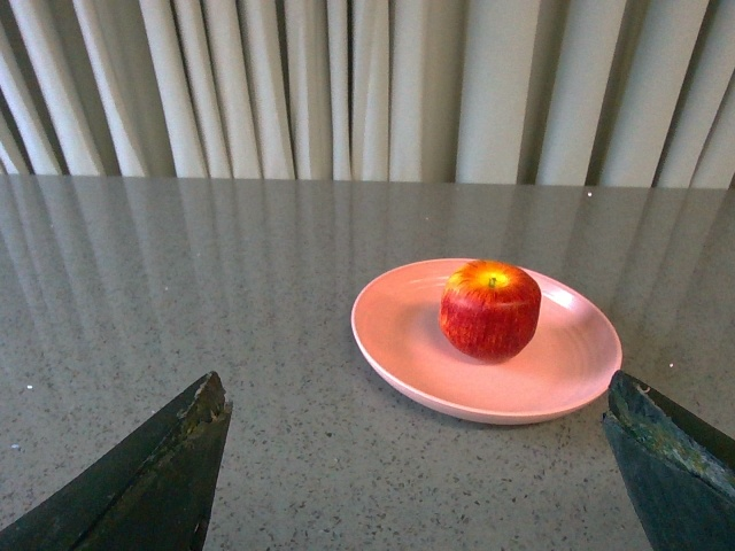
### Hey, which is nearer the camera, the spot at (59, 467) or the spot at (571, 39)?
the spot at (59, 467)

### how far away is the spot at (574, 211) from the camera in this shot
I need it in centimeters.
65.5 cm

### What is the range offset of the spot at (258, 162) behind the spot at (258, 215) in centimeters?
13.1 cm

